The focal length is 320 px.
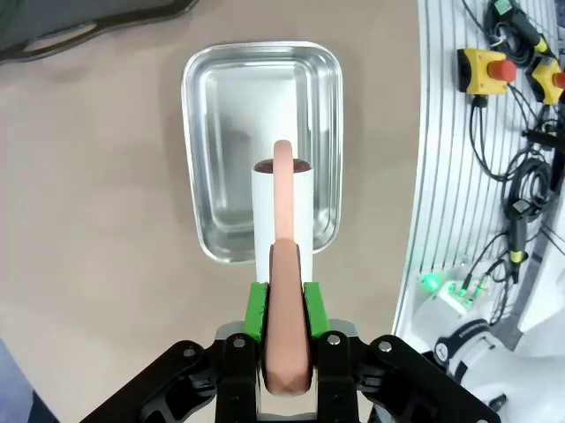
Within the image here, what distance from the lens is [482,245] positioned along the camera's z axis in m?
0.62

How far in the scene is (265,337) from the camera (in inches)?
4.55

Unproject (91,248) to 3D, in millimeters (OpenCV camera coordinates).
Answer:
(-209, 36, 308)

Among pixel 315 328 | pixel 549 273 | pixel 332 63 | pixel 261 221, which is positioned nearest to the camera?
pixel 315 328

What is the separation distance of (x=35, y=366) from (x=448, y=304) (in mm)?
755

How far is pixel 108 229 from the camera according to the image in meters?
0.30

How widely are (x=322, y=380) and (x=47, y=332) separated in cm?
42.7

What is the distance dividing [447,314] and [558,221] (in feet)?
1.41

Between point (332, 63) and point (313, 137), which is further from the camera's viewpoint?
point (313, 137)

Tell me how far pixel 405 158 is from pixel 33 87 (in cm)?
41.0

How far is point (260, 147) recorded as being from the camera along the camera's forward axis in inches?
12.08

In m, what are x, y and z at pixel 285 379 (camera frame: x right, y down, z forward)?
(0.001, 0.056, 0.100)

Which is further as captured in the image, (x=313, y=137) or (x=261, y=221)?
(x=313, y=137)

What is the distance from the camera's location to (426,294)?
24.55 inches

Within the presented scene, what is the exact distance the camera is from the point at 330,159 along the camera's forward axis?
28.3 cm

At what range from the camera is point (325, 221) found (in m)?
0.31

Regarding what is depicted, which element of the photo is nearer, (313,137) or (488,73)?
(313,137)

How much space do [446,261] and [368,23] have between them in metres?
0.52

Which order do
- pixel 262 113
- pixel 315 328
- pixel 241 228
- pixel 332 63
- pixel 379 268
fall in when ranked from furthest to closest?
pixel 379 268
pixel 241 228
pixel 262 113
pixel 332 63
pixel 315 328

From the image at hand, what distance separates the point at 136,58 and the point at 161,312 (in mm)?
281

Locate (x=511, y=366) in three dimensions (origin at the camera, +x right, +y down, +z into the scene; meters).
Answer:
(0.387, 0.253, 0.398)

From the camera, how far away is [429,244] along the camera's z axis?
58.5cm

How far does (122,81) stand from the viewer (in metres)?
0.26
